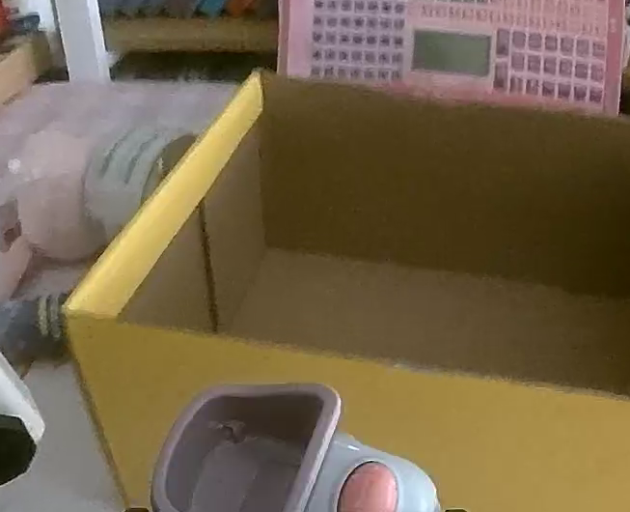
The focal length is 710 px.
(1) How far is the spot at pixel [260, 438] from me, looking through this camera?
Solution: Roughly 0.134 m.
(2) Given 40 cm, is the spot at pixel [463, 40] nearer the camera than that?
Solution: Nope.
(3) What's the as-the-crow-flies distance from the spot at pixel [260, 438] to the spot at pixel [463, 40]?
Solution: Roughly 0.573 m.
